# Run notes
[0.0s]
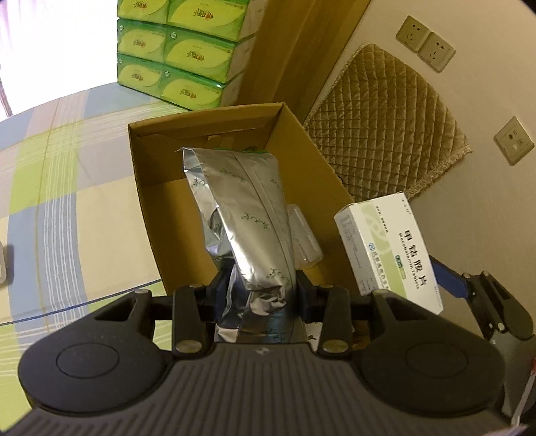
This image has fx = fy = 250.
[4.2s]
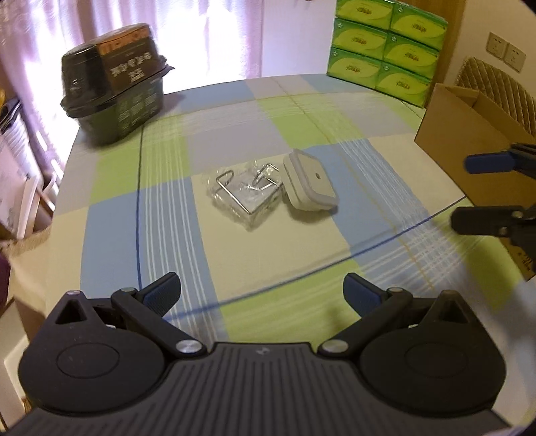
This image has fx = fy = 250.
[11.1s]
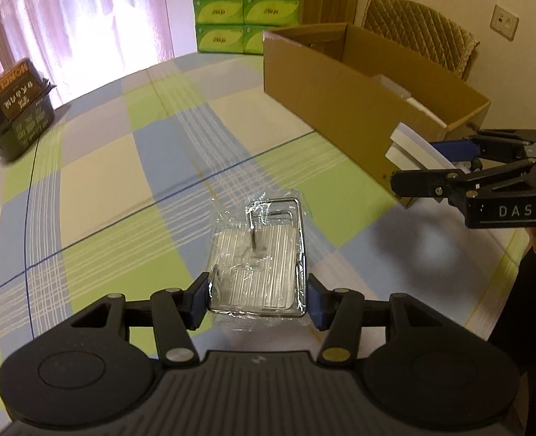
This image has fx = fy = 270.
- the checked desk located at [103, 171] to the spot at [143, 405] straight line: 385 millimeters
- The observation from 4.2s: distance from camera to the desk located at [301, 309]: 210 millimeters
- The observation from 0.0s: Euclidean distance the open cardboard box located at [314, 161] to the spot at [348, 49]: 608 millimeters
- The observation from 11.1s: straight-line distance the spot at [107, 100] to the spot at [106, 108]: 36 millimeters
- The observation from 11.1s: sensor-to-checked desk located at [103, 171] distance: 339 millimeters
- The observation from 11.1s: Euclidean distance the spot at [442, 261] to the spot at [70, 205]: 491 millimeters
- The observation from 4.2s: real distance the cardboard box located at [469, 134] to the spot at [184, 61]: 1284 millimeters
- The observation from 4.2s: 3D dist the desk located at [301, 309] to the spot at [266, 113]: 323 millimeters
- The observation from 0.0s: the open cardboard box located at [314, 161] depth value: 301 millimeters
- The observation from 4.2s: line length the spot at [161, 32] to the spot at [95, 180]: 1080 millimeters
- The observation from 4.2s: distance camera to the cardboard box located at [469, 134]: 269 millimeters
